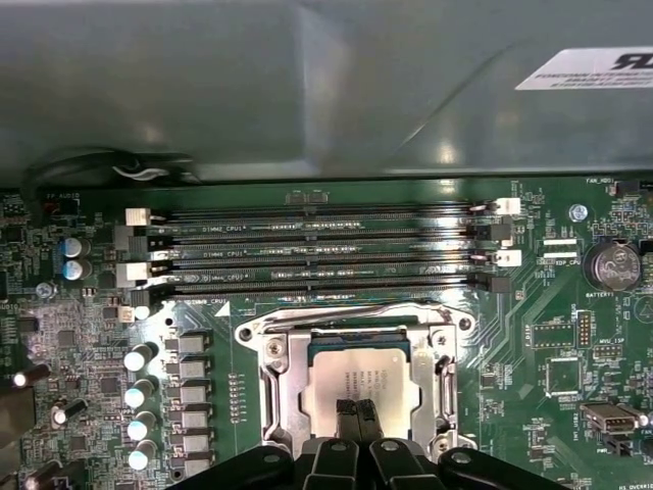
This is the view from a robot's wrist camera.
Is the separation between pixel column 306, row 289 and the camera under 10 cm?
no
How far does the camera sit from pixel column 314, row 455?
about 10.6 cm
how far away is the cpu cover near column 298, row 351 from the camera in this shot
about 16.5 cm
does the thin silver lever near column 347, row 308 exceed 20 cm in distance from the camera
no
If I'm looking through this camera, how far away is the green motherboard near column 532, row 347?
about 17.8 cm
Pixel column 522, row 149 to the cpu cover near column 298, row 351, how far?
about 11.1 cm
